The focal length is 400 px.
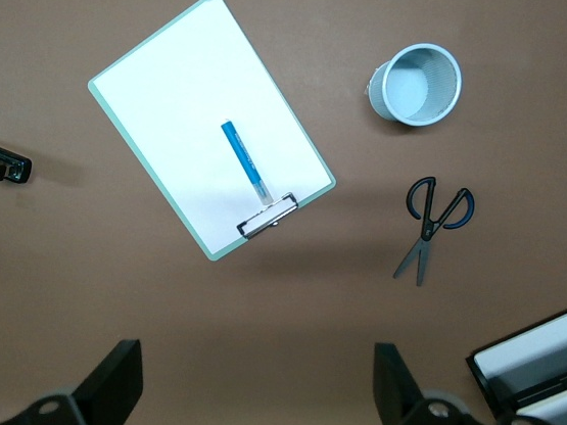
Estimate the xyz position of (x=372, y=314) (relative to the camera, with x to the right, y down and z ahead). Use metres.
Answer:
(0.136, 0.155, 0.603)

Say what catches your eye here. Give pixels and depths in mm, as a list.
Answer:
- blue marker (242, 161): 550 mm
- black tray (551, 362): 581 mm

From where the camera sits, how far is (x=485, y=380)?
1.928ft

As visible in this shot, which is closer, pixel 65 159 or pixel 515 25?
pixel 515 25

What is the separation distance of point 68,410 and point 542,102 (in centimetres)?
62.6

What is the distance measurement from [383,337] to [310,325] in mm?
116

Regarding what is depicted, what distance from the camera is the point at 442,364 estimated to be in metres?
0.615

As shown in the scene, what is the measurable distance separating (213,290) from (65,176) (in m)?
0.274

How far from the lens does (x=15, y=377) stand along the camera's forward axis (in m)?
0.650

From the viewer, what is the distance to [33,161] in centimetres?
57.5

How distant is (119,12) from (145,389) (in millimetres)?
572

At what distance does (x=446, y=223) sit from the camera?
1.867 feet

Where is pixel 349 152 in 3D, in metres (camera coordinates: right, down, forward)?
(0.093, -0.084, 0.556)

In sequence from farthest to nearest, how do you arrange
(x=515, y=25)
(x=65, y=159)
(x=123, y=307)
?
(x=123, y=307) → (x=65, y=159) → (x=515, y=25)

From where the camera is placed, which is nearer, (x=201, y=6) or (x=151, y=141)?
(x=201, y=6)

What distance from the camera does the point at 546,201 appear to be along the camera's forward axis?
55.8 centimetres

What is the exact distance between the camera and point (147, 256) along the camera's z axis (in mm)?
599

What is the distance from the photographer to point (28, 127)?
0.565m
